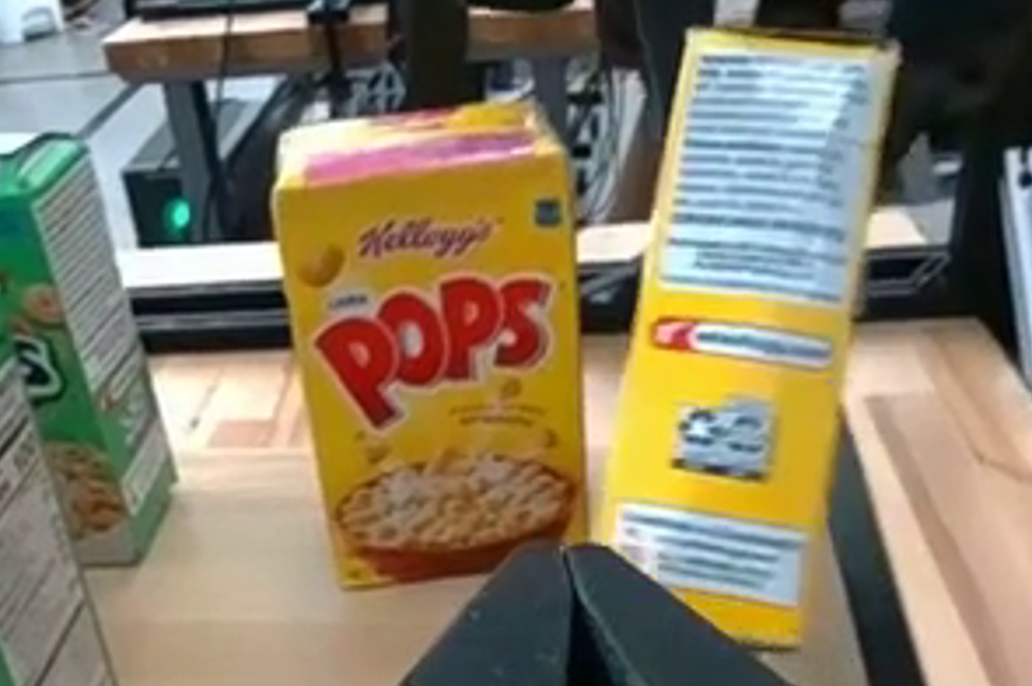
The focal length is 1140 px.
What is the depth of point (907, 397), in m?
0.652
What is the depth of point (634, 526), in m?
0.220
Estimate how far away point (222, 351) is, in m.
0.664
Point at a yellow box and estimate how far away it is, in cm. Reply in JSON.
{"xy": [428, 194], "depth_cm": 25.0}
